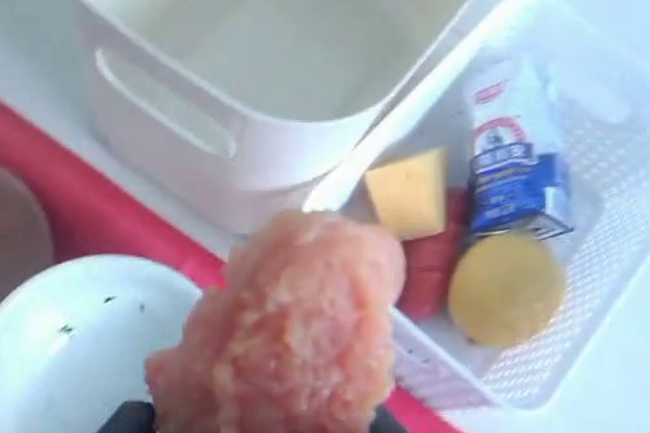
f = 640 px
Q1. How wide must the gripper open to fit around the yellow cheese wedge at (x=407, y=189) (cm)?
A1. approximately 4.2cm

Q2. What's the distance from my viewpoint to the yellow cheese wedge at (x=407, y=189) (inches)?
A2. approximately 14.2in

